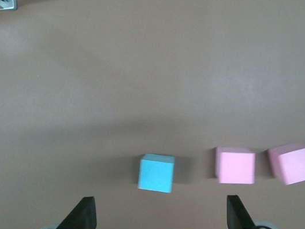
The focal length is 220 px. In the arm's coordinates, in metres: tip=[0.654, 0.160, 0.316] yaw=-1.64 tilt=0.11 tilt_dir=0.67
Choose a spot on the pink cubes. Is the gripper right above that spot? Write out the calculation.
Pink cubes: pixel (235, 165)
Going straight down, the gripper lands at: (180, 139)
Gap right in the picture ≈ 0.106 m
Gap up in the picture ≈ -0.040 m
Picture right, in the arm's axes = (cos(yaw), sin(yaw)) = (cos(-1.64), sin(-1.64)) = (-0.069, -0.998)
Picture up, in the arm's axes = (-sin(yaw), cos(yaw)) = (0.998, -0.069)
Move = gap right × picture right + gap up × picture up = 0.106 × (-0.069, -0.998) + (-0.040) × (0.998, -0.069) = (-0.047, -0.103) m
New position = tip + move = (0.654, 0.160) + (-0.047, -0.103) = (0.607, 0.057) m
Distance to move = √((-0.047)² + (-0.103)²) = 0.113 m
Lined up (within 0.02 m)? 0.113 ≥ 0.02, so no
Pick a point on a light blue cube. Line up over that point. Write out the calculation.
Light blue cube: pixel (157, 173)
Going straight down, the gripper lands at: (180, 139)
Gap right in the picture ≈ -0.043 m
Gap up in the picture ≈ -0.056 m
Picture right, in the arm's axes = (cos(yaw), sin(yaw)) = (cos(-1.64), sin(-1.64)) = (-0.069, -0.998)
Picture up, in the arm's axes = (-sin(yaw), cos(yaw)) = (0.998, -0.069)
Move = gap right × picture right + gap up × picture up = -0.043 × (-0.069, -0.998) + (-0.056) × (0.998, -0.069) = (-0.053, 0.047) m
New position = tip + move = (0.654, 0.160) + (-0.053, 0.047) = (0.601, 0.207) m
Distance to move = √((-0.053)² + 0.047²) = 0.071 m
Already lined up (within 0.02 m)? 0.071 ≥ 0.02, so no
